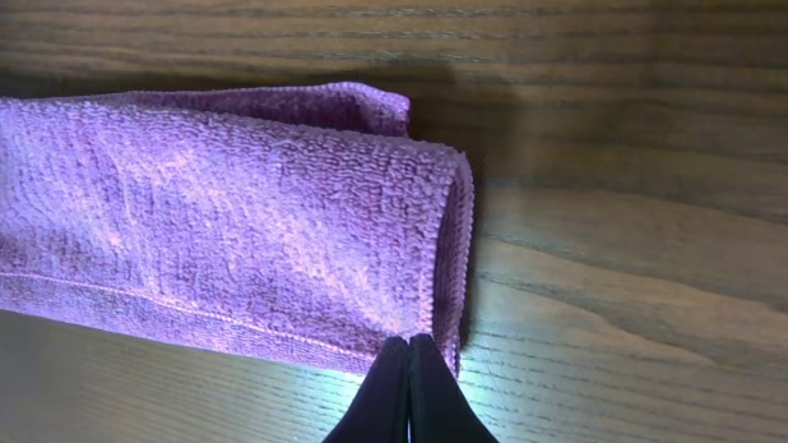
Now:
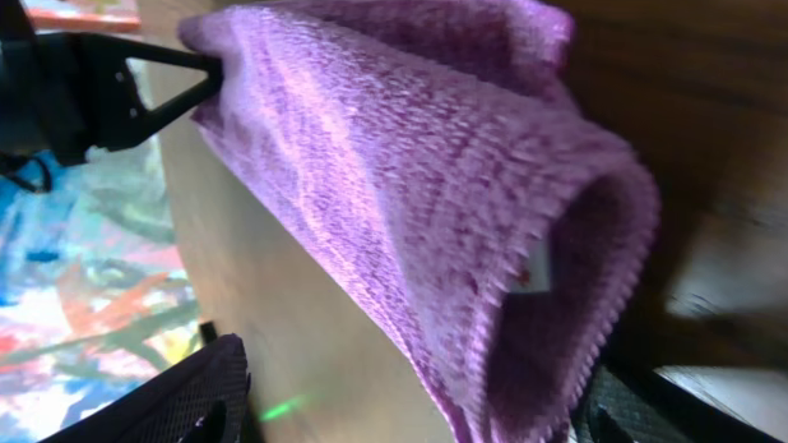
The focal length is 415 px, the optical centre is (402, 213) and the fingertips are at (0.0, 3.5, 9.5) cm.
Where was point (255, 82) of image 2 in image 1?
[66, 175]
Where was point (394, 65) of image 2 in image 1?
[300, 132]
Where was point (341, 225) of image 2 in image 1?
[216, 286]
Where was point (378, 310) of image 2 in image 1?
[286, 338]
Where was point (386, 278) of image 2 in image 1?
[288, 306]
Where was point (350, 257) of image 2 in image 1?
[239, 307]
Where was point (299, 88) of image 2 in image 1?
[155, 169]
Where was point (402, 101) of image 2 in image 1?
[329, 150]
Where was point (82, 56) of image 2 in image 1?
out of view
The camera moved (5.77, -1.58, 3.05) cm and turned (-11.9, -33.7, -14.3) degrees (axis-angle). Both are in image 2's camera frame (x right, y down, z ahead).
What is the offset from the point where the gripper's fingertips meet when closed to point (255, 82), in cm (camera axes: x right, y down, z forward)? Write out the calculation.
Match in image 1: (66, 175)
Lens distortion: small
Without the rotation = (66, 175) rotated by (11.9, 33.7, 14.3) degrees = (380, 61)
Shift in x = 380 − 255 = 125 px
Pixels from centre = 380 − 402 = -22 px
Depth = (focal length × move right − pixels from centre × move ahead) ÷ shift = (415 × 5.77 − (-22) × 3.05) ÷ 125 = (2394.55 − (-67.1)) ÷ 125 = 2461.65 ÷ 125 = 19.7 cm
Right of the camera = (x − centre x) × depth ÷ focal length = (255 − 402) × 19.7 ÷ 415 = -7.0 cm
Down from the camera = (y − centre y) × depth ÷ focal length = (82 − 213) × 19.7 ÷ 415 = -6.2 cm
From the fingertips = (right, down, depth) − fingertips = (-7.0, -6.2, 19.7) − (0.0, 3.5, 9.5) = (-7.0, -9.7, 10.2) cm
Between the fingers? no
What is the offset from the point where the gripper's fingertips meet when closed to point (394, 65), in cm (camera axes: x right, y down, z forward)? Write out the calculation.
Match in image 1: (300, 132)
Lens distortion: small
Without the rotation = (300, 132) rotated by (11.9, 33.7, 14.3) degrees = (592, 36)
Shift in x = 592 − 394 = 198 px
Pixels from centre = 592 − 402 = 190 px
Depth = (focal length × move right − pixels from centre × move ahead) ÷ shift = (415 × 5.77 − 190 × 3.05) ÷ 198 = (2394.55 − 579.5) ÷ 198 = 1815.05 ÷ 198 = 9.2 cm
Right of the camera = (x − centre x) × depth ÷ focal length = (394 − 402) × 9.2 ÷ 415 = -0.2 cm
Down from the camera = (y − centre y) × depth ÷ focal length = (65 − 213) × 9.2 ÷ 415 = -3.3 cm
From the fingertips = (right, down, depth) − fingertips = (-0.2, -3.3, 9.2) − (0.0, 3.5, 9.5) = (-0.2, -6.8, -0.3) cm
Between the fingers? no
